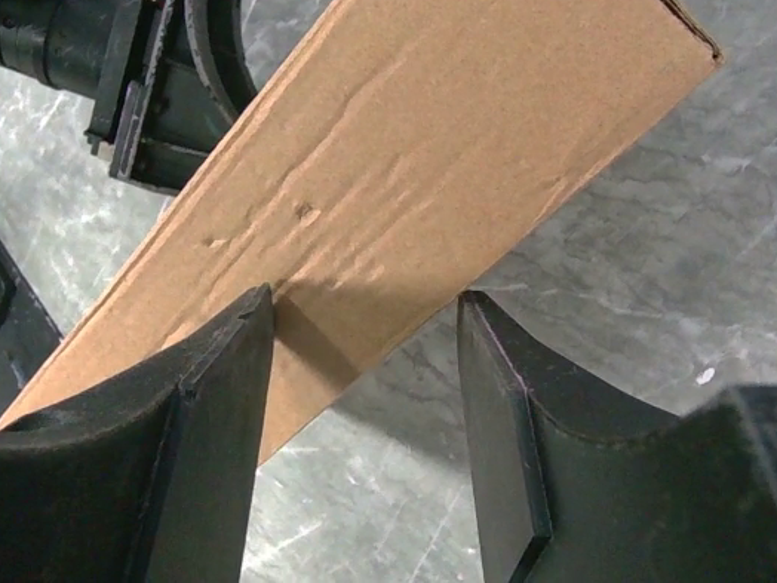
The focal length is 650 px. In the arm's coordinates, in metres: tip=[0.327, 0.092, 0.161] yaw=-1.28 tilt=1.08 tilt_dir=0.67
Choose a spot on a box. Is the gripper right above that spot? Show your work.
Box: pixel (503, 49)
Where the gripper would land: (370, 304)
Error right in the image ≈ 0.041 m
Error up in the image ≈ 0.048 m
Image right, in the arm's axes = (cos(yaw), sin(yaw)) = (cos(-1.28), sin(-1.28)) = (0.287, -0.958)
Image up, in the arm's axes = (-sin(yaw), cos(yaw)) = (0.958, 0.287)
Move = error right × image right + error up × image up = 0.041 × (0.287, -0.958) + 0.048 × (0.958, 0.287) = (0.058, -0.026) m
New position = tip + move = (0.327, 0.092) + (0.058, -0.026) = (0.385, 0.066) m
Length of the move = √(0.058² + (-0.026)²) = 0.064 m
Lined up (within 0.02 m)? 0.064 ≥ 0.02, so no
